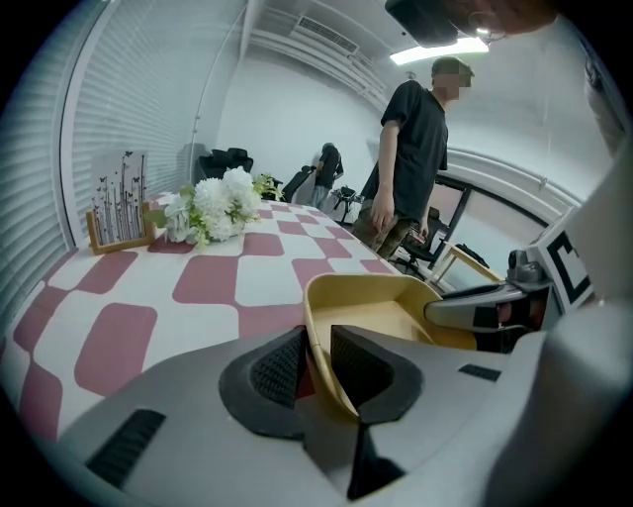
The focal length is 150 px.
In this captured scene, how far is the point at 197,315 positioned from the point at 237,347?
0.066 m

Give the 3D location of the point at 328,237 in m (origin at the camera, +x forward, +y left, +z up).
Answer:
(0.344, -0.027, 0.030)

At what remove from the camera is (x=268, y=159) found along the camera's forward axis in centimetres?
208.3

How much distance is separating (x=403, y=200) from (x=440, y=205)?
2.579 m

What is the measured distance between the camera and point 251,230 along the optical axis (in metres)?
0.270

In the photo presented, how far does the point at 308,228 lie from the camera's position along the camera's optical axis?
1.183 feet

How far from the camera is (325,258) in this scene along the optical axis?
248 mm

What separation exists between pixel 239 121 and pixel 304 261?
2526mm

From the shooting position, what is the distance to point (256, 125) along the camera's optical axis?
5.624 feet

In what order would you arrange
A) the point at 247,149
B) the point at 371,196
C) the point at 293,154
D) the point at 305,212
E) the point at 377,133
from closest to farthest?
the point at 305,212 < the point at 371,196 < the point at 247,149 < the point at 293,154 < the point at 377,133

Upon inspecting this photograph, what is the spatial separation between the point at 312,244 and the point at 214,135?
2.129 meters

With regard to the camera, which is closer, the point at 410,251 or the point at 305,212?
the point at 305,212

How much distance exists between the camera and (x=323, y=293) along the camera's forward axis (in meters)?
0.126

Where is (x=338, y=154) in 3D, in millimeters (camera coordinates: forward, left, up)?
(2066, -331, 1475)

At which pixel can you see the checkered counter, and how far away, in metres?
(218, 287), 0.135 metres

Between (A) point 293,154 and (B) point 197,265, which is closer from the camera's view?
(B) point 197,265

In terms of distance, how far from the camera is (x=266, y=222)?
1.065ft

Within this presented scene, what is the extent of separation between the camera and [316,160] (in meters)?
2.418
